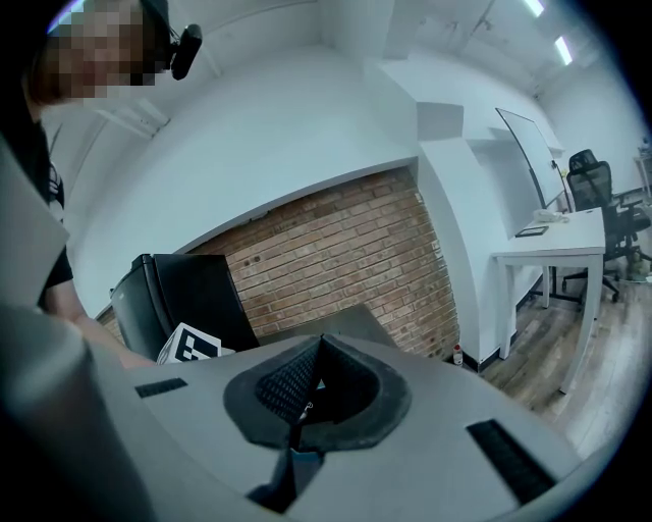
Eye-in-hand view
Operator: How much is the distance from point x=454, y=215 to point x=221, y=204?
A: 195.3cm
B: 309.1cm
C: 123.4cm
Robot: C
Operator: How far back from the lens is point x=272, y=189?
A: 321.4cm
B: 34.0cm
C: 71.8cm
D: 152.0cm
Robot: C
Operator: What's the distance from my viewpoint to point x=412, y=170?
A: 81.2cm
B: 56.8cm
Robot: A
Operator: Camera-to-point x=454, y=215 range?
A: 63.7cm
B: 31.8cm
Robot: A
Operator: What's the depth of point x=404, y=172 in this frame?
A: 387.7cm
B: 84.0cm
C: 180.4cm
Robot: B
